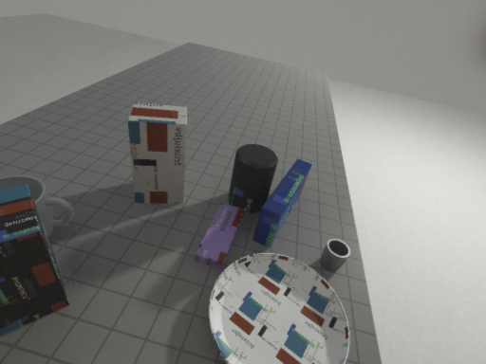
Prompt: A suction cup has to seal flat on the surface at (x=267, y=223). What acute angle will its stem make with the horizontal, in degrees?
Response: 0

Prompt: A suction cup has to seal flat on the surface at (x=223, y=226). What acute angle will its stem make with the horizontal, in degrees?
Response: 90

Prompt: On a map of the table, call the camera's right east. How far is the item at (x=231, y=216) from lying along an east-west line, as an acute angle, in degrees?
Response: 76

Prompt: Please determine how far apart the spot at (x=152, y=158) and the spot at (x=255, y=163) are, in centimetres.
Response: 16.4

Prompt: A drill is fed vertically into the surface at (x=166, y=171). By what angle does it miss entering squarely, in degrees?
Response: 90

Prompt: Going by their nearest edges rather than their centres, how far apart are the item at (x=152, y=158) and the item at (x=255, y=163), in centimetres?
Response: 8.4

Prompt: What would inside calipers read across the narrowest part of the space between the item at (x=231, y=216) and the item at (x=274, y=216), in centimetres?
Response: 2.9

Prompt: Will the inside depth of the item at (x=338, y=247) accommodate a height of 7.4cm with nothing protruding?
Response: No.

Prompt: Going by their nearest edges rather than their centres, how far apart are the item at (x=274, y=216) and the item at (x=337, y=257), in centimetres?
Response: 7.8

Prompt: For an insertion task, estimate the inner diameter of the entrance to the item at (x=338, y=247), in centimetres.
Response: 3.1

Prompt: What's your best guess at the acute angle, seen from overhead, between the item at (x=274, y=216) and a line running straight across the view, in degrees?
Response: 63

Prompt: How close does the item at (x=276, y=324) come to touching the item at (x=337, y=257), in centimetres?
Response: 3.3

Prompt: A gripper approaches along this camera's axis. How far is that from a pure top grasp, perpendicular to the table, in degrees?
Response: 53

